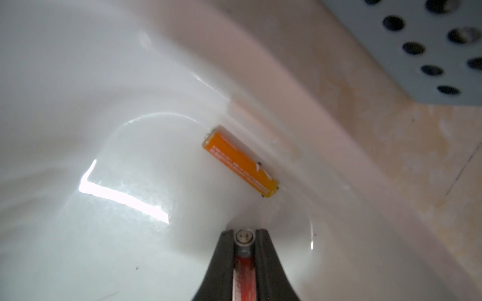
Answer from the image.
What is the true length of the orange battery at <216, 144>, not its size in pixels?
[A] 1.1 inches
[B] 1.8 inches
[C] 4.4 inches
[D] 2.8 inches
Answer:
B
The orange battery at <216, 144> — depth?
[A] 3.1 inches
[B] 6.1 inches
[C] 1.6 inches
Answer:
A
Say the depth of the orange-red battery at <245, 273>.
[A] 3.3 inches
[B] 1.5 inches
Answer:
A
